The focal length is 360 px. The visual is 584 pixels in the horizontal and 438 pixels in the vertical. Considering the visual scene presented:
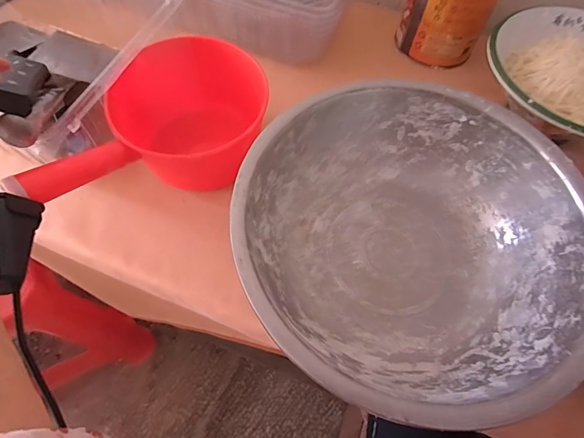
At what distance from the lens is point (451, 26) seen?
0.508m

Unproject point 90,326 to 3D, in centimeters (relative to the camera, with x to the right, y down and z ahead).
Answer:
(-42.6, 22.7, 75.6)

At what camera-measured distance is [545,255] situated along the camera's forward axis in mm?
370

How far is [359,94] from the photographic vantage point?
0.404 meters

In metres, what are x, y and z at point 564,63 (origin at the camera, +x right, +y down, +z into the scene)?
(0.336, -0.192, 0.435)

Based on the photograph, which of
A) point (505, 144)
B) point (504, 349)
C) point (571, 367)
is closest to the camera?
point (571, 367)

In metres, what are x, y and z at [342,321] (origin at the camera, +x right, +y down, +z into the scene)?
(0.054, 0.111, 0.384)

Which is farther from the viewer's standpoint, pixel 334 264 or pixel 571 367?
pixel 334 264

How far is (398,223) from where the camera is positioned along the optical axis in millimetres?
442

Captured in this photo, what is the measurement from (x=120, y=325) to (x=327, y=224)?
65.2 cm

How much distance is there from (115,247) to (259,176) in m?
0.196

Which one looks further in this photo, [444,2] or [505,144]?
[444,2]

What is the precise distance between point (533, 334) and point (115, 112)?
1.685ft

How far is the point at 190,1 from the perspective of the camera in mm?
532

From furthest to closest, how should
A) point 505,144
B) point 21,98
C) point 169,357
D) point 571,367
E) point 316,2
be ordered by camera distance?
point 169,357 → point 316,2 → point 505,144 → point 21,98 → point 571,367

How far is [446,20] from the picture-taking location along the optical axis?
50.2cm

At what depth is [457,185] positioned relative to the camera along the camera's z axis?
45.0 cm

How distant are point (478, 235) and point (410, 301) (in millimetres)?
124

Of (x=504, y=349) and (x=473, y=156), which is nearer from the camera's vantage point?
(x=504, y=349)

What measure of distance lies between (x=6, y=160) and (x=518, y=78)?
0.677 m

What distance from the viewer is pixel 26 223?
11.35 inches

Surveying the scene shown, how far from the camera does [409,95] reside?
415 millimetres

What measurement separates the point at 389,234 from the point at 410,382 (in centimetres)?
16.9
